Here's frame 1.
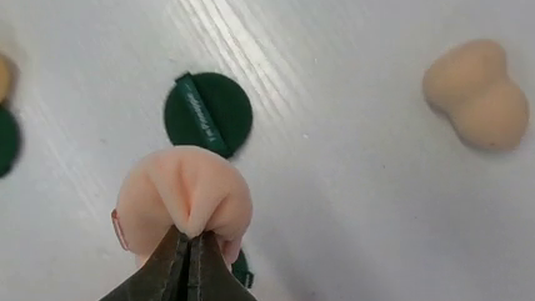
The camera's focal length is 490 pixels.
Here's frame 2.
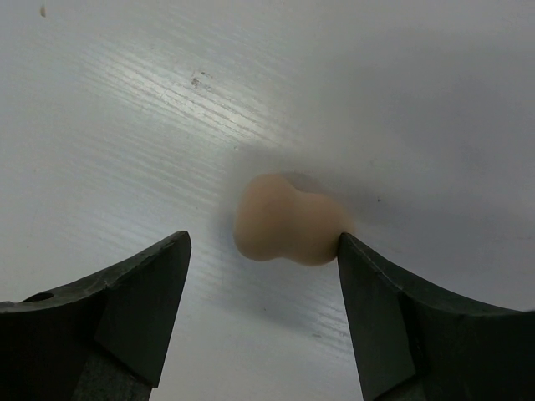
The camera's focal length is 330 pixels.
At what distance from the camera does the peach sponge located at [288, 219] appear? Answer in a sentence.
The peach sponge located at [288, 219] appears at a camera distance of 5.5 inches.
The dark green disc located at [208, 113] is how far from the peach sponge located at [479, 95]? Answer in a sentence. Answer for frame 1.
The distance of the peach sponge located at [479, 95] from the dark green disc located at [208, 113] is about 5.4 inches.
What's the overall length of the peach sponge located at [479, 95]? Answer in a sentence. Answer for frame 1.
At its longest, the peach sponge located at [479, 95] measures roughly 2.2 inches.
